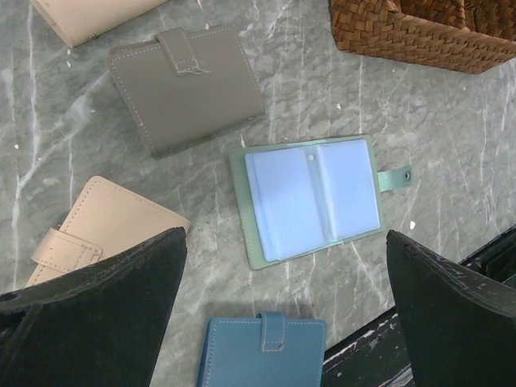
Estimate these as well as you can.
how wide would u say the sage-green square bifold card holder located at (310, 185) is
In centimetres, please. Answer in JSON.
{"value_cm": 10}
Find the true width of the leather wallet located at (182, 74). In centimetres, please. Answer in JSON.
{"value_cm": 10}
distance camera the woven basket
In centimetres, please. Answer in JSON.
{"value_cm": 36}
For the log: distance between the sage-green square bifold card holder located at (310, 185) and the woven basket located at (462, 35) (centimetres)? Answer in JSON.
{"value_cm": 23}
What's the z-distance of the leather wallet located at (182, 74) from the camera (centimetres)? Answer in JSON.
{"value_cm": 26}
